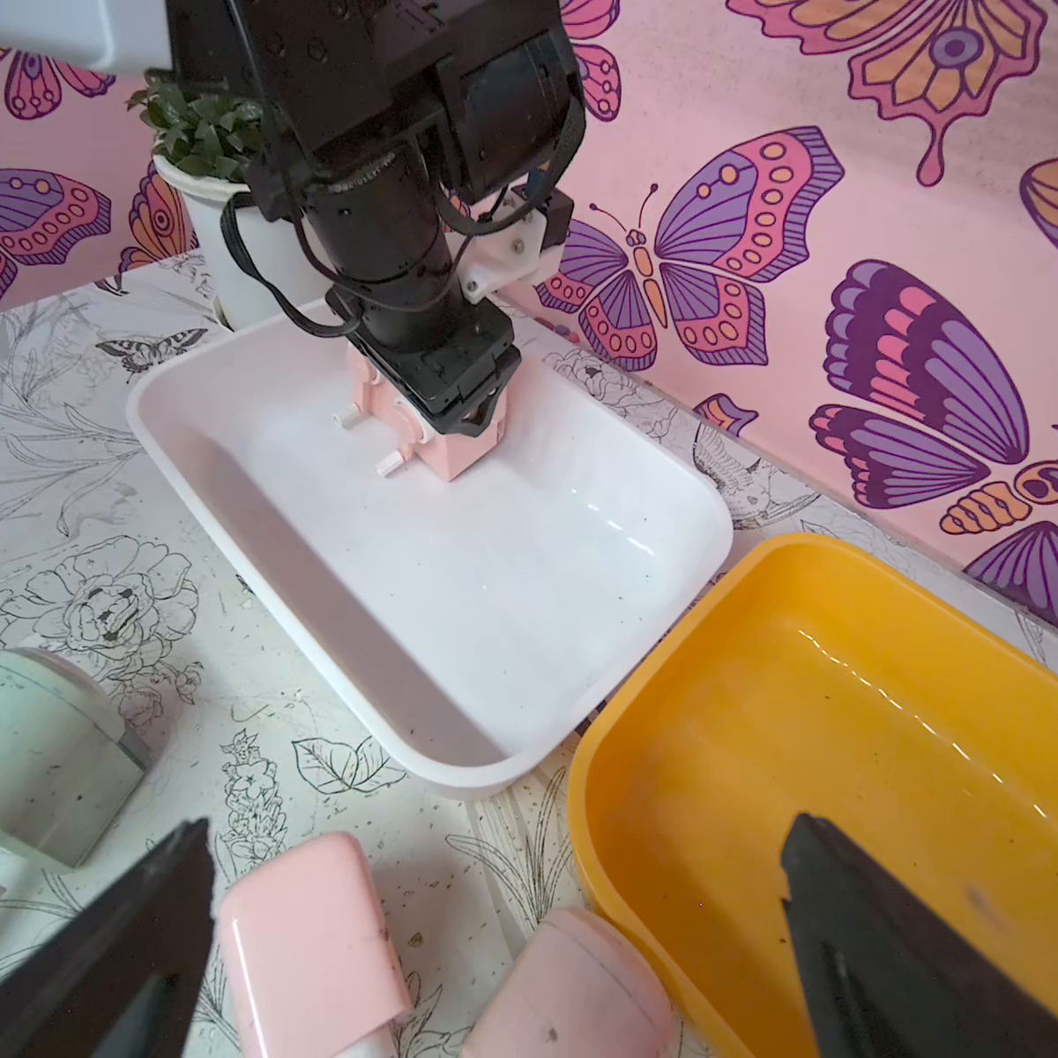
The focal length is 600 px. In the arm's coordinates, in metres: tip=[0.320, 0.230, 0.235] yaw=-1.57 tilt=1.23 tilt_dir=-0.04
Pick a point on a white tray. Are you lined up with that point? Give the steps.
White tray: at (476, 600)
Going straight down, the gripper lands at: (452, 1032)
Gap right in the picture ≈ 0.003 m
Gap up in the picture ≈ 0.208 m
Picture right, in the arm's axes = (cos(yaw), sin(yaw)) = (cos(-1.57), sin(-1.57)) = (0.001, -1.000)
Picture up, in the arm's axes = (-sin(yaw), cos(yaw)) = (1.000, 0.001)
Move = gap right * picture right + gap up * picture up = 0.003 * (0.001, -1.000) + 0.208 * (1.000, 0.001) = (0.208, -0.003) m
Target = tip + move = (0.320, 0.230) + (0.208, -0.003) = (0.528, 0.227) m
Distance to move = sqrt(0.208^2 + (-0.003)^2) = 0.208 m
Lined up (within 0.02 m)? 0.208 >= 0.02, so no
